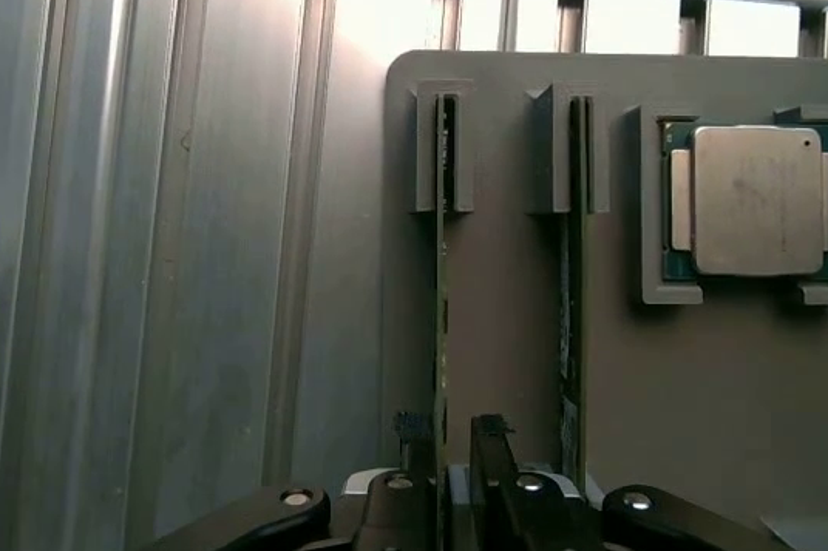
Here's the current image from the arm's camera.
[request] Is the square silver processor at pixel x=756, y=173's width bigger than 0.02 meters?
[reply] yes
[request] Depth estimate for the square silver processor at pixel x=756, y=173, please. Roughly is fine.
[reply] 17 centimeters.
